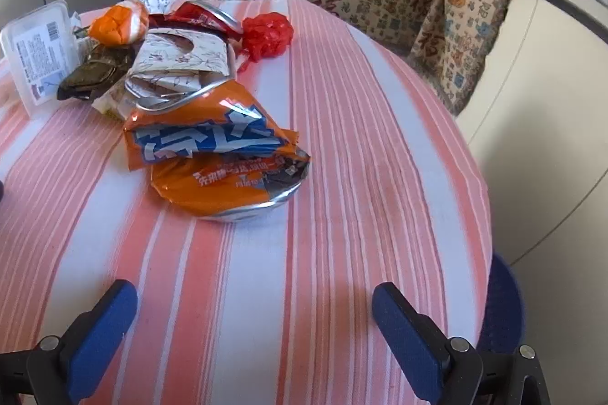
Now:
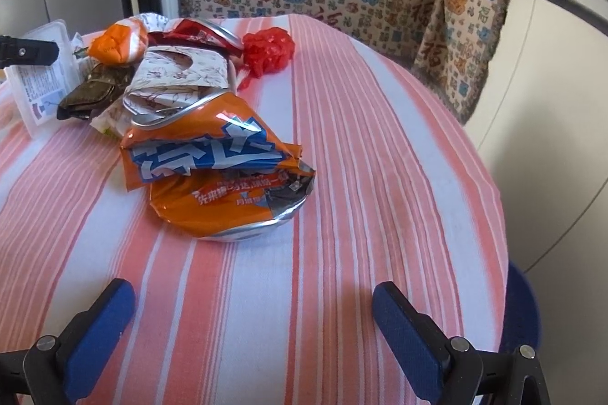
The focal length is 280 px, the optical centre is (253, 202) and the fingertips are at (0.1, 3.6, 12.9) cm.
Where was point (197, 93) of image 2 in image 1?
[198, 77]
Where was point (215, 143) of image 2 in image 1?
[217, 128]
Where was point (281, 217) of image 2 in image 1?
[277, 199]
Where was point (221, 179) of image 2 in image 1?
[221, 161]
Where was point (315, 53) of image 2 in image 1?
[313, 40]
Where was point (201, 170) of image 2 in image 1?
[202, 153]
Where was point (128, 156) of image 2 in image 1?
[131, 138]
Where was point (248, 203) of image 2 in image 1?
[246, 186]
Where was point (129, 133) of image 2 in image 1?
[133, 116]
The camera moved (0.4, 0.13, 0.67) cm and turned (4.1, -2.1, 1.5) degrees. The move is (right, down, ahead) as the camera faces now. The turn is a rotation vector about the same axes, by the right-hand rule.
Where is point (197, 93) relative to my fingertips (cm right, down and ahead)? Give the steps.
Match in image 1: (198, 77)
Lens distortion: too large to triangulate
Estimated depth ≈ 15.0 cm
Right of the camera ≈ -3.2 cm
Down from the camera ≈ -6.3 cm
Offset = (right, down, depth) - fingertips = (-3.2, -6.3, 15.0) - (0.1, 3.6, 12.9) = (-3.3, -9.9, 2.1) cm
If I closed now, would that point be between the fingertips? no
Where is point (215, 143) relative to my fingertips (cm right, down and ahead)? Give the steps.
Match in image 1: (217, 128)
Lens distortion: small
With the camera's turn undone = (217, 128) rotated by (-4.1, 2.1, -1.5) degrees = (226, 150)
Parallax in x = 226 - 215 = 11 px
Pixels from centre = 226 - 253 = -27 px
Depth = (focal length · move right - pixels from centre · move ahead) / parallax = (280 · 0.4 - (-27) · 0.67) / 11 = (112 - (-18.09)) / 11 = 130.09 / 11 = 11.8 cm
Right of the camera = (x - centre x) · depth / focal length = (215 - 253) · 11.8 / 280 = -1.6 cm
Down from the camera = (y - centre y) · depth / focal length = (143 - 202) · 11.8 / 280 = -2.5 cm
Offset = (right, down, depth) - fingertips = (-1.6, -2.5, 11.8) - (0.1, 3.6, 12.9) = (-1.7, -6.1, -1.1) cm
If I closed now, would that point be between the fingertips? no
